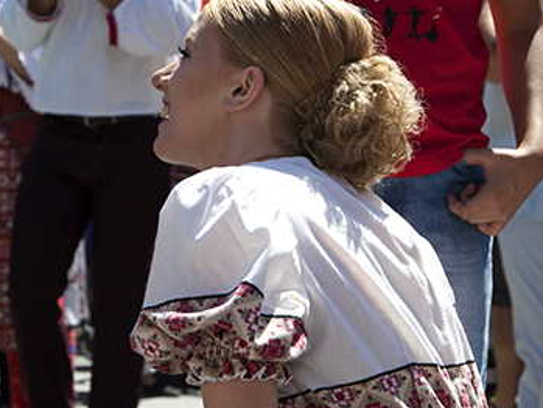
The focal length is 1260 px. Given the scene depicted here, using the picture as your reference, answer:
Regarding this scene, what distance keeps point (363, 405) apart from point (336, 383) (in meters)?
0.04

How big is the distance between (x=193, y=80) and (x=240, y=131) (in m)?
0.10

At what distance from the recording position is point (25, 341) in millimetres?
4448

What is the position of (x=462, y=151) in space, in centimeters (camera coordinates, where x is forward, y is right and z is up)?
(268, 40, 11)

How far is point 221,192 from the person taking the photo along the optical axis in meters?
1.68

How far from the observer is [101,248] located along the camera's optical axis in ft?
14.3

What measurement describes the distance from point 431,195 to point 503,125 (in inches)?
71.5

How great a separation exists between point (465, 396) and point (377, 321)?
7.7 inches

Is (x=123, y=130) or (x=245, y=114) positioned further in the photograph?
(x=123, y=130)

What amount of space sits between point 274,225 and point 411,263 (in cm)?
24

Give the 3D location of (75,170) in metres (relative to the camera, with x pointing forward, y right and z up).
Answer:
(4.31, -0.67, 0.12)

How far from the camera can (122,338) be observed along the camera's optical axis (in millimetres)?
4293

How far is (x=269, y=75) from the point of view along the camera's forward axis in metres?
1.84

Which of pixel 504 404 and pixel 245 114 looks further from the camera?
pixel 504 404

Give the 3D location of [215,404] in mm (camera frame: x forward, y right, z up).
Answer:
(1630, -72, -258)

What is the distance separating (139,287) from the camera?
4.34m

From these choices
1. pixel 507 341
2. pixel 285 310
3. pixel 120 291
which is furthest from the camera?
pixel 507 341

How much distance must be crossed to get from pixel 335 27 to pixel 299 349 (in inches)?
19.3

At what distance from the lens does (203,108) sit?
188cm

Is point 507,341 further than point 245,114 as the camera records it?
Yes

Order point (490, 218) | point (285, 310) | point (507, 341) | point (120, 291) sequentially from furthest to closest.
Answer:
point (507, 341)
point (120, 291)
point (490, 218)
point (285, 310)

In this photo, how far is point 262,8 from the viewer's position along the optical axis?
1839 mm

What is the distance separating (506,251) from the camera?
4.20 meters
